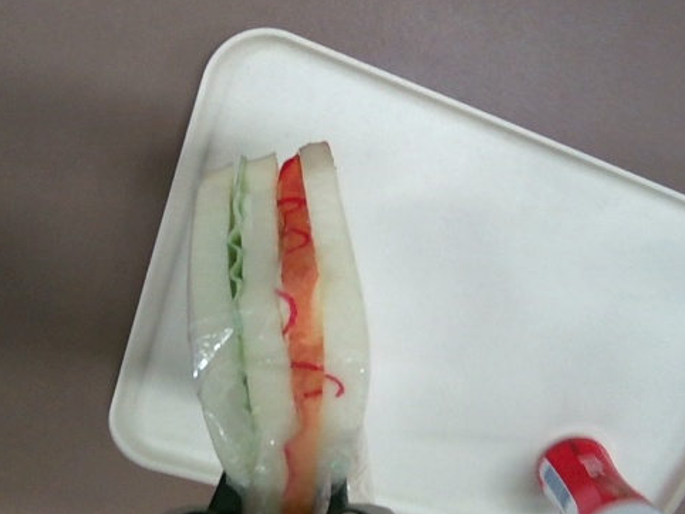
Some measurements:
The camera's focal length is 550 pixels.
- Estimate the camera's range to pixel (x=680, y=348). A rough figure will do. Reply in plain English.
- Roughly 34 centimetres.
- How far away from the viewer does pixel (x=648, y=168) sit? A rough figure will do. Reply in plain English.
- I'd estimate 31 centimetres.
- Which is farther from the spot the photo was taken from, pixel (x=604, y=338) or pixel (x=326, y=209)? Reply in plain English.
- Farther: pixel (x=604, y=338)
